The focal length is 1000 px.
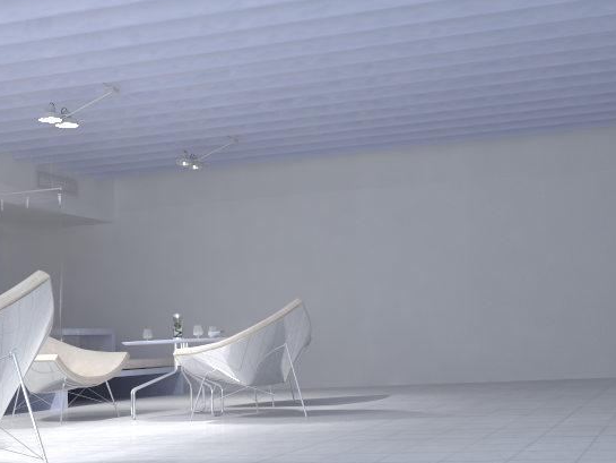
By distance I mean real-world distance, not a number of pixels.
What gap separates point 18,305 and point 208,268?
7929 mm

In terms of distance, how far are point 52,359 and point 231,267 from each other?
4.63 meters

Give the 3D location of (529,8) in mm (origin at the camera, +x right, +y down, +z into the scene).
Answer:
(1366, -1375, 6127)

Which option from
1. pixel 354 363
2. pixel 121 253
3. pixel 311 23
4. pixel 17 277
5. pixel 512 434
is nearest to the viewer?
pixel 512 434

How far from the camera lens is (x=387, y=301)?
10713mm

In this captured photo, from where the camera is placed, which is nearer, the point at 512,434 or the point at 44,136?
the point at 512,434

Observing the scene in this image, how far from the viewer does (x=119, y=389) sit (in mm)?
11301

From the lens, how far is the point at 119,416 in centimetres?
751

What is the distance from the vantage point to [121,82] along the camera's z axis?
26.0 ft

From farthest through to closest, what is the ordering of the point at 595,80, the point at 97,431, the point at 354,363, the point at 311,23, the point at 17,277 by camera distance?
the point at 354,363 → the point at 17,277 → the point at 595,80 → the point at 311,23 → the point at 97,431

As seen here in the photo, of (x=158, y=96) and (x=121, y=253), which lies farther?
(x=121, y=253)

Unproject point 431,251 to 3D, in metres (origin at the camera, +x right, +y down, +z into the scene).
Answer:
(1.31, 0.22, 10.59)

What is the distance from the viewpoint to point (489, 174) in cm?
1044

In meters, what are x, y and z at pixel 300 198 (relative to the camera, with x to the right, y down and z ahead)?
(-0.08, -0.36, 11.19)

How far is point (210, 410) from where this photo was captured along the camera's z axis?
7.66m

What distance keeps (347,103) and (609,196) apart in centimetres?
308

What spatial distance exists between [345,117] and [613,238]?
3066 millimetres

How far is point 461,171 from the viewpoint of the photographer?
415 inches

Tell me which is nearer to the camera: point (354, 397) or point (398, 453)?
point (398, 453)

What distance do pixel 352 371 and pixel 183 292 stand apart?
7.25 ft

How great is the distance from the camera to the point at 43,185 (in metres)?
10.7

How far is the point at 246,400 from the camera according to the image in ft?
29.4

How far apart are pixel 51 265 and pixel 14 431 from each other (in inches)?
118
